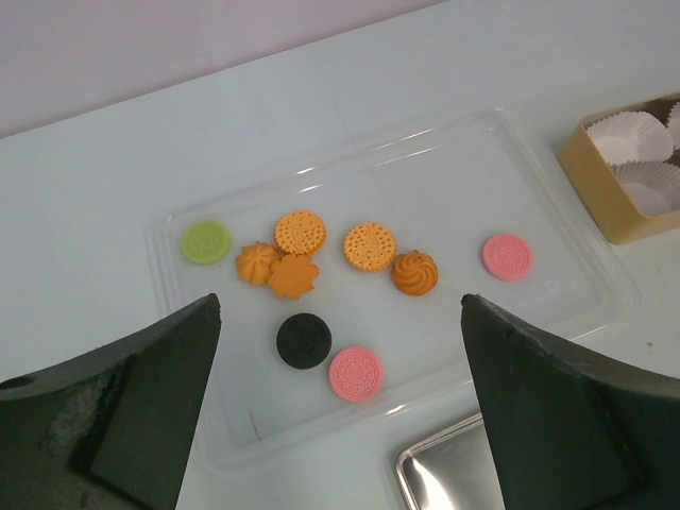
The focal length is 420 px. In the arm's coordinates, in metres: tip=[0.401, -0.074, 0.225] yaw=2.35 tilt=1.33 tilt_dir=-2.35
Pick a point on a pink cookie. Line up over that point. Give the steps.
Pink cookie: pixel (355, 367)
Going straight down, the gripper lands at: (353, 389)
Error right in the image ≈ 0.002 m
Error up in the image ≈ 0.018 m
Image right, in the arm's axes = (cos(yaw), sin(yaw)) = (cos(2.35), sin(2.35)) = (-0.703, 0.711)
Image up, in the arm's axes = (-sin(yaw), cos(yaw)) = (-0.711, -0.703)
Move = error right × image right + error up × image up = 0.002 × (-0.703, 0.711) + 0.018 × (-0.711, -0.703) = (-0.014, -0.011) m
New position = tip + move = (0.401, -0.074) + (-0.014, -0.011) = (0.387, -0.085) m
Length of the move = √((-0.014)² + (-0.011)²) = 0.018 m
Lined up before the move (within 0.02 m)? 0.018 < 0.02, so yes
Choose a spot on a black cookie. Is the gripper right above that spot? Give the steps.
Black cookie: pixel (303, 337)
Going straight down, the gripper lands at: (353, 389)
Error right in the image ≈ -0.041 m
Error up in the image ≈ 0.041 m
Image right, in the arm's axes = (cos(yaw), sin(yaw)) = (cos(2.35), sin(2.35)) = (-0.703, 0.711)
Image up, in the arm's axes = (-sin(yaw), cos(yaw)) = (-0.711, -0.703)
Move = error right × image right + error up × image up = -0.041 × (-0.703, 0.711) + 0.041 × (-0.711, -0.703) = (0.000, -0.058) m
New position = tip + move = (0.401, -0.074) + (0.000, -0.058) = (0.401, -0.132) m
Length of the move = √(0.000² + (-0.058)²) = 0.058 m
Lined up (within 0.02 m)? 0.058 ≥ 0.02, so no
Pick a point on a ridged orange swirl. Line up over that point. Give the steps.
Ridged orange swirl: pixel (414, 271)
Going straight down, the gripper lands at: (353, 389)
Error right in the image ≈ 0.056 m
Error up in the image ≈ 0.098 m
Image right, in the arm's axes = (cos(yaw), sin(yaw)) = (cos(2.35), sin(2.35)) = (-0.703, 0.711)
Image up, in the arm's axes = (-sin(yaw), cos(yaw)) = (-0.711, -0.703)
Move = error right × image right + error up × image up = 0.056 × (-0.703, 0.711) + 0.098 × (-0.711, -0.703) = (-0.109, -0.029) m
New position = tip + move = (0.401, -0.074) + (-0.109, -0.029) = (0.292, -0.103) m
Length of the move = √((-0.109)² + (-0.029)²) = 0.113 m
Lined up before the move (within 0.02 m)? 0.113 ≥ 0.02, so no
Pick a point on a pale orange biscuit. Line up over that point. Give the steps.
Pale orange biscuit: pixel (369, 247)
Going straight down, the gripper lands at: (353, 389)
Error right in the image ≈ 0.017 m
Error up in the image ≈ 0.124 m
Image right, in the arm's axes = (cos(yaw), sin(yaw)) = (cos(2.35), sin(2.35)) = (-0.703, 0.711)
Image up, in the arm's axes = (-sin(yaw), cos(yaw)) = (-0.711, -0.703)
Move = error right × image right + error up × image up = 0.017 × (-0.703, 0.711) + 0.124 × (-0.711, -0.703) = (-0.100, -0.075) m
New position = tip + move = (0.401, -0.074) + (-0.100, -0.075) = (0.301, -0.149) m
Length of the move = √((-0.100)² + (-0.075)²) = 0.125 m
Lined up before the move (within 0.02 m)? 0.125 ≥ 0.02, so no
